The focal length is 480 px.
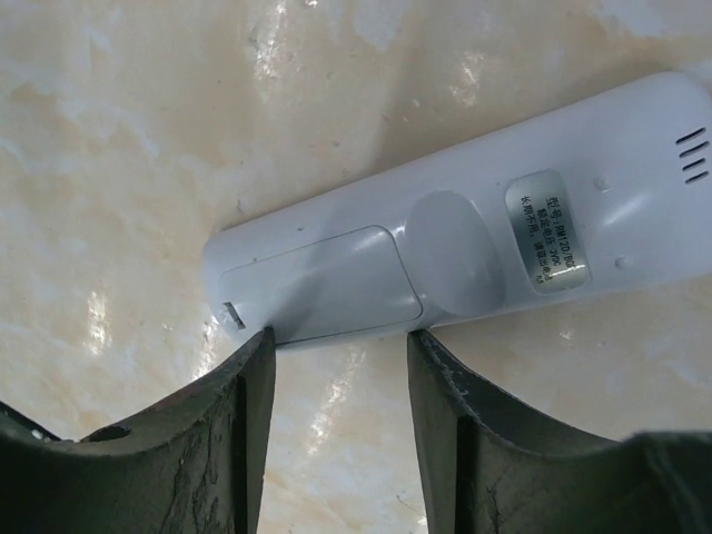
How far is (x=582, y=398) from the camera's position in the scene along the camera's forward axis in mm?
142

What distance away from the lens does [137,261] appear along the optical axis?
0.182 meters

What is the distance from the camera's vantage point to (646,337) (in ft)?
0.421

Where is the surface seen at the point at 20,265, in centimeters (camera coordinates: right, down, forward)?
(-14.6, -0.1, 20.7)

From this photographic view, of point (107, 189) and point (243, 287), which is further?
point (107, 189)

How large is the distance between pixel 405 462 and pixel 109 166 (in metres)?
0.150

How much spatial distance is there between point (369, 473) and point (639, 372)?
0.339 feet

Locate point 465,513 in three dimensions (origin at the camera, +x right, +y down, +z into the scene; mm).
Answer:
(17, 38, 74)

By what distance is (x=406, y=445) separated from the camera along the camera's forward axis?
17.3cm

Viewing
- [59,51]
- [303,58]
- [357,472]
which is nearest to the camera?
[303,58]

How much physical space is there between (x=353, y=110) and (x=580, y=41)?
2.24 inches

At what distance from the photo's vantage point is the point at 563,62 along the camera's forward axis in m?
0.110

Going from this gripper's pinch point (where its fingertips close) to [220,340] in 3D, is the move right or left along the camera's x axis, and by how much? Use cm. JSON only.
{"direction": "left", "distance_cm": 4.7}

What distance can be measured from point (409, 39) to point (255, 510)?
11.8 centimetres

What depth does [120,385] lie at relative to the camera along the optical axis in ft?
0.713

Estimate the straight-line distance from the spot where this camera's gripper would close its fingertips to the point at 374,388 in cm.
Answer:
3.0

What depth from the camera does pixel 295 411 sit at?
0.607 ft

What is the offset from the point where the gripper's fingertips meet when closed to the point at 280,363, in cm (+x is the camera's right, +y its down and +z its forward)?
(-2.4, 1.4, 2.9)

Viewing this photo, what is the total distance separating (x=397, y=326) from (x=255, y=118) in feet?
0.241

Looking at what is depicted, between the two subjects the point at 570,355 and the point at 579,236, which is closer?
the point at 579,236

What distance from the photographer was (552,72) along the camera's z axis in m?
0.112

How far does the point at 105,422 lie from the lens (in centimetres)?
23.3

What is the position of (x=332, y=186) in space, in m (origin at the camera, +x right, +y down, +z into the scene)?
(-0.007, -0.024, 0.142)

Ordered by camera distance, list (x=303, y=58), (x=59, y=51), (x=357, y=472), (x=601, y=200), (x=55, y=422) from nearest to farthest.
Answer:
1. (x=601, y=200)
2. (x=303, y=58)
3. (x=59, y=51)
4. (x=357, y=472)
5. (x=55, y=422)

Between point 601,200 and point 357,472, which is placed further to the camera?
point 357,472

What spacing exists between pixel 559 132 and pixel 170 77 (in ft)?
0.369

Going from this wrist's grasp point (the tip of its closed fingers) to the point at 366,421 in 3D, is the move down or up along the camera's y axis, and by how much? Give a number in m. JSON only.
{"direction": "down", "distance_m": 0.035}
